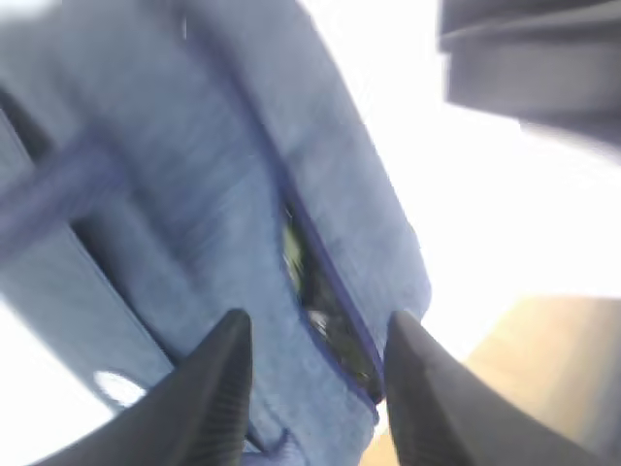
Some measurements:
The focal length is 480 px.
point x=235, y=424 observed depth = 98 millimeters
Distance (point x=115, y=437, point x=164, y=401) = 11 millimeters
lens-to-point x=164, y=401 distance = 78 millimeters
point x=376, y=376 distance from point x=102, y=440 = 146 millimeters
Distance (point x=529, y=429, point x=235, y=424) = 56 millimeters
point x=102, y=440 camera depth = 67 millimeters
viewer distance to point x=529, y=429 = 69 millimeters
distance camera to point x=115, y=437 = 68 millimeters
